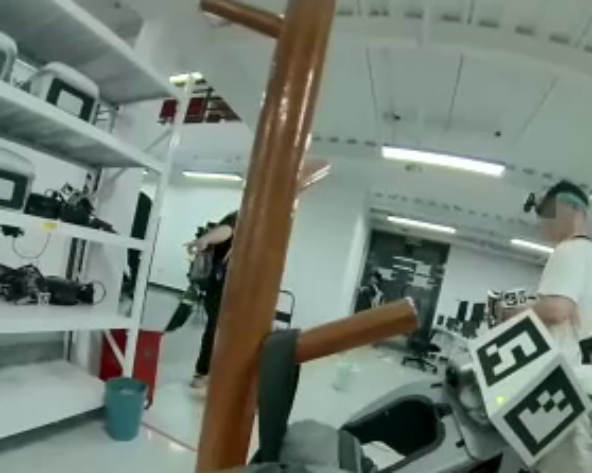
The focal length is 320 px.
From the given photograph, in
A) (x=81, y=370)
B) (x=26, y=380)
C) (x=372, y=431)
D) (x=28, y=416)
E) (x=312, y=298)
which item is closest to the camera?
(x=372, y=431)

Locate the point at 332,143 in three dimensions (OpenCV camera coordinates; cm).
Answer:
(46.4, -121.0, 420.2)

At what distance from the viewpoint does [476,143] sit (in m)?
3.291

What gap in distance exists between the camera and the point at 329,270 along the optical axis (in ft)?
15.467

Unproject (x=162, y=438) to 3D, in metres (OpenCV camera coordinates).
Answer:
(-0.715, 1.049, 1.385)

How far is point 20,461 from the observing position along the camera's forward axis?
833 mm

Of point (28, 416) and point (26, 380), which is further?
point (26, 380)

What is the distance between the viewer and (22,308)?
3.652 feet

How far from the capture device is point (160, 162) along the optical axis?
63.55 inches

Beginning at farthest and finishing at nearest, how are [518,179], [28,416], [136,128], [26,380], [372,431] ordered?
1. [518,179]
2. [136,128]
3. [26,380]
4. [28,416]
5. [372,431]

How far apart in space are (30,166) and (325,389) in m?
2.843

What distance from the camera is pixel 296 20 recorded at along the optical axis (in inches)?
7.54

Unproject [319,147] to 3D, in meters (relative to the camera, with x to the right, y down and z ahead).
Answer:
(0.305, -1.164, 4.245)

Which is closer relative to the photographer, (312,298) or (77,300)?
(77,300)

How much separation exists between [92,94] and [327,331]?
62.82 inches

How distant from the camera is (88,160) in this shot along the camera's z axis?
5.266ft

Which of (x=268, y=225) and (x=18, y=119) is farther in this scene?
(x=18, y=119)

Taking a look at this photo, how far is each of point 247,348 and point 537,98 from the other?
3148 mm

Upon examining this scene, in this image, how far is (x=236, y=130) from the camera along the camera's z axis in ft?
15.706

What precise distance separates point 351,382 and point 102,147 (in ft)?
9.433

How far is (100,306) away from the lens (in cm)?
161.4

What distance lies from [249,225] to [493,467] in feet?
0.844

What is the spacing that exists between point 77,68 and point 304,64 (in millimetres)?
1837
